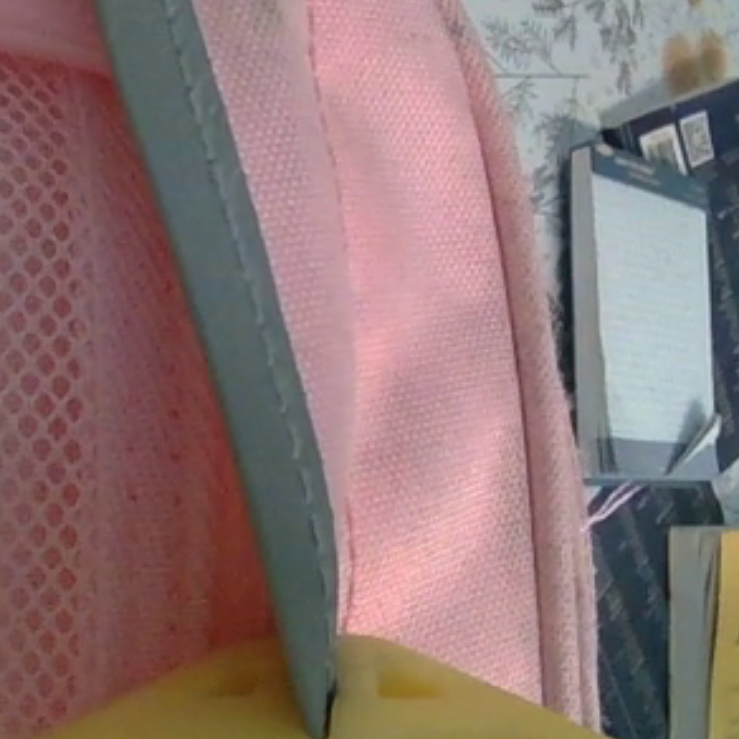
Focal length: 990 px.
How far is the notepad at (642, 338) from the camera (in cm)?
44.6
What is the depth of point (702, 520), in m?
0.482
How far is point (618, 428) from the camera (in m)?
0.418
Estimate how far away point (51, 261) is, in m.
0.097
